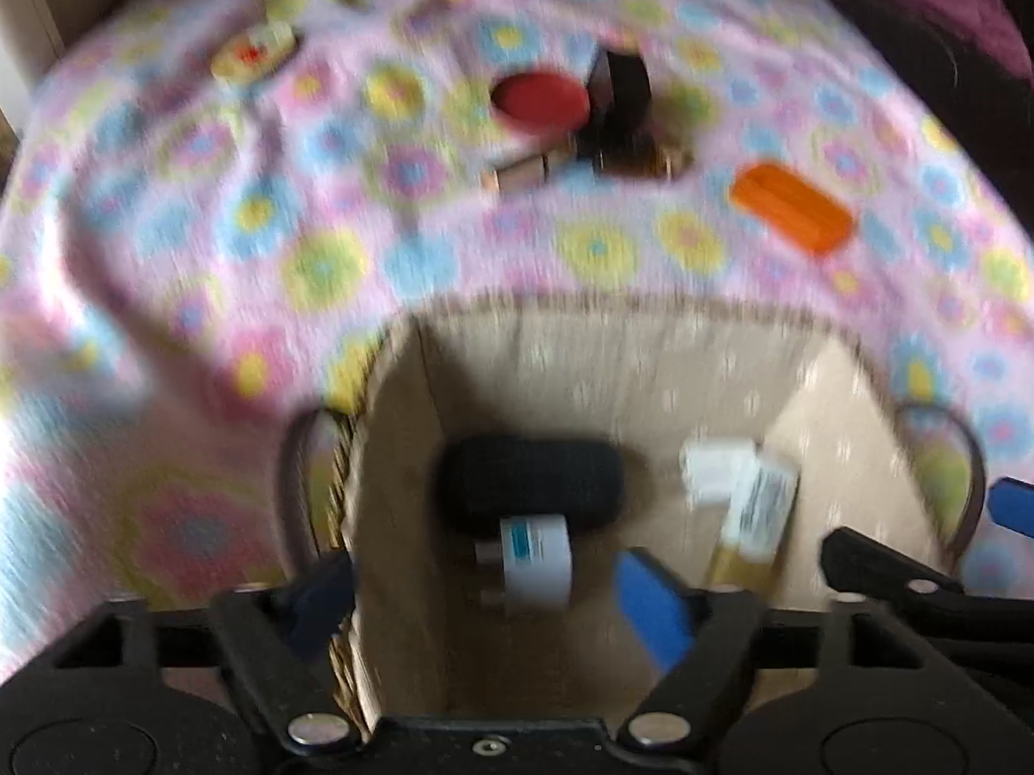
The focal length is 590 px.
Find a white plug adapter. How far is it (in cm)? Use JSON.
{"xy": [534, 557], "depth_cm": 23.5}
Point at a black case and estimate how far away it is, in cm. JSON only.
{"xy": [534, 481], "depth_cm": 27.0}
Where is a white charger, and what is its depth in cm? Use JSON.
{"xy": [716, 464], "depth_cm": 28.8}
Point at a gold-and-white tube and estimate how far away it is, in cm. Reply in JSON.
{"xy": [758, 516], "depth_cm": 25.6}
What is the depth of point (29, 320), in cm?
28.0
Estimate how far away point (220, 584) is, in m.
0.185
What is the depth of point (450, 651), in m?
0.246
